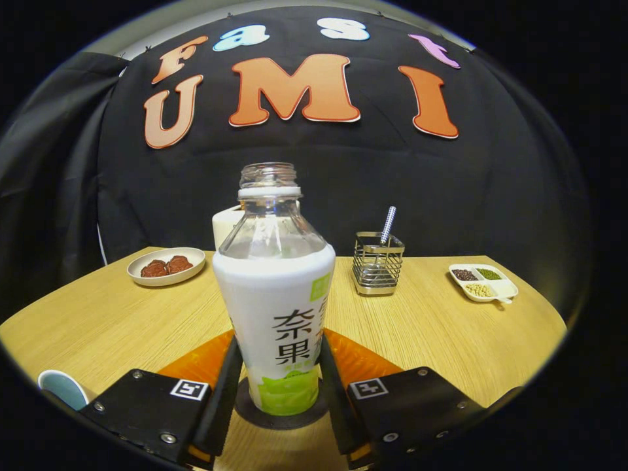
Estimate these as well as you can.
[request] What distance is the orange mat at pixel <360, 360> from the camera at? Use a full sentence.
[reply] The z-distance from the camera to the orange mat at pixel <360, 360> is 96 mm.
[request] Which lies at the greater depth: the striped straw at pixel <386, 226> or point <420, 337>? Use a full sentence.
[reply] As for the striped straw at pixel <386, 226> and point <420, 337>, the farther away is the striped straw at pixel <386, 226>.
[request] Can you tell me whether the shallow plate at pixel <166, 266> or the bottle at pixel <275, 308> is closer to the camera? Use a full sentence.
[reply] In this photo, of the shallow plate at pixel <166, 266> and the bottle at pixel <275, 308>, the one closer to the camera is the bottle.
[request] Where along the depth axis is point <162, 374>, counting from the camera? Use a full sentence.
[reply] The picture puts point <162, 374> at a depth of 62 mm.
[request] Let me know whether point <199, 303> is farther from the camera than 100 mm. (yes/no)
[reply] Yes
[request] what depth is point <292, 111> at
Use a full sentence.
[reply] From the viewpoint of this photo, point <292, 111> is 447 mm away.
